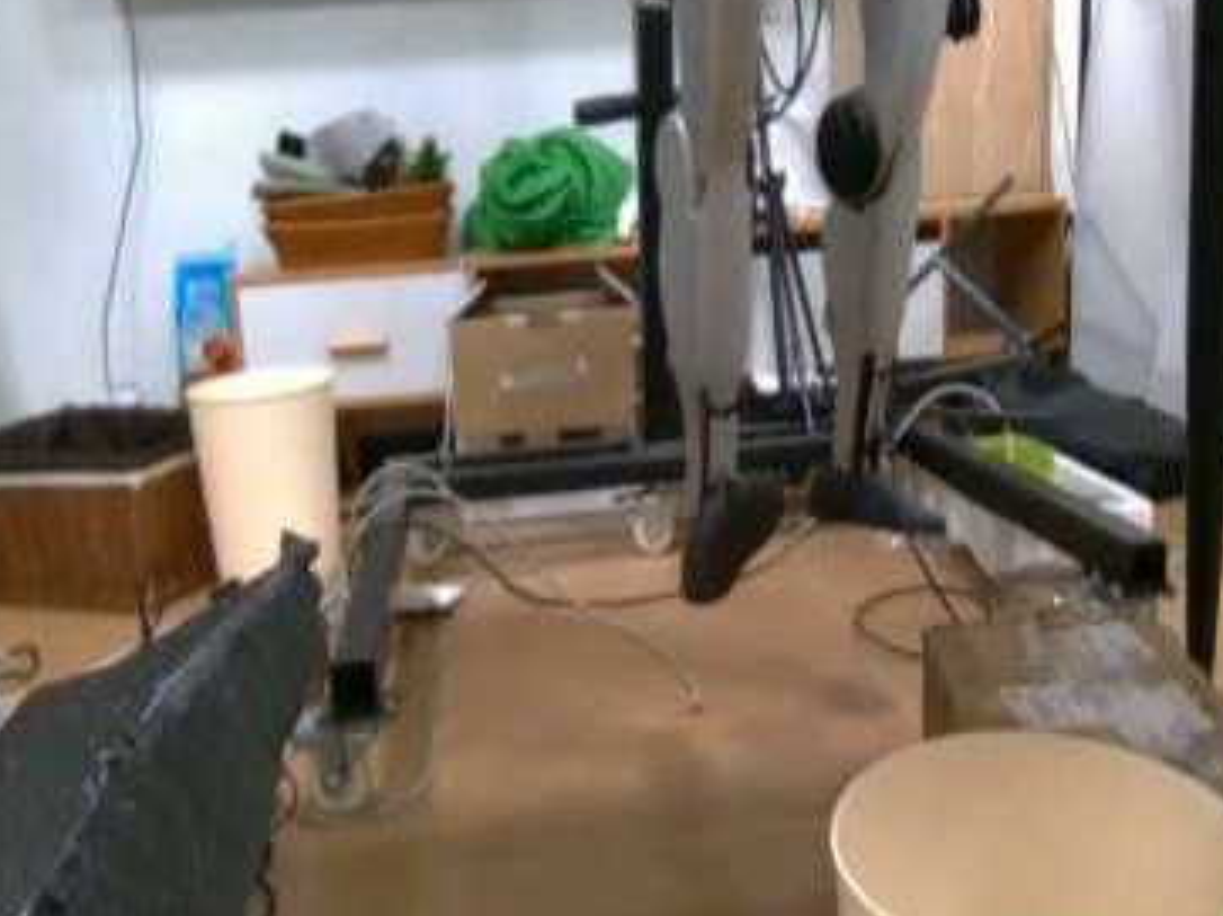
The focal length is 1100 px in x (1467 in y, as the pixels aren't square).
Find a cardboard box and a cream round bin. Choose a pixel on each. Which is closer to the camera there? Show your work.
Cardboard box: pixel (545, 343), depth: about 208.6 cm
Cream round bin: pixel (1055, 907), depth: about 67.8 cm
Comparison: 67.8 < 208.6
Closer to the camera: cream round bin
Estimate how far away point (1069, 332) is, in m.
2.458
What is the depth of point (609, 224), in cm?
228.8
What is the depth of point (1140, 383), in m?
2.243
